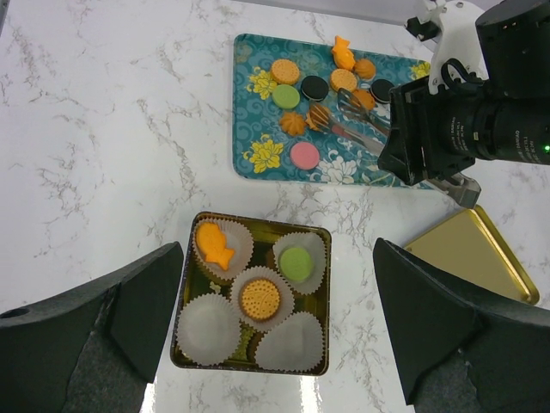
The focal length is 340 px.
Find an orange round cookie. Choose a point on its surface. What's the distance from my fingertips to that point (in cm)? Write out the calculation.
Where the fingertips would meet: at (276, 249), depth ≈ 14.9 cm
Orange round cookie: at (285, 72), depth ≈ 54.3 cm
Forward = object depth - fingertip depth = 54.3 - 14.9 = 39.4 cm
Right of the fingertips ≈ 1.1 cm
Down from the fingertips ≈ -23.7 cm
Straight-line distance = sqrt(forward^2 + right^2 + down^2) = sqrt(39.4^2 + 1.1^2 + (-23.7)^2) = 46.0 cm
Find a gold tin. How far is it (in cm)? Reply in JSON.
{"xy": [266, 231], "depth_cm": 43.0}
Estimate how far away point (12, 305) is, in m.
0.365
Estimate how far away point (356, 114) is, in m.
0.551
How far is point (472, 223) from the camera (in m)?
0.539
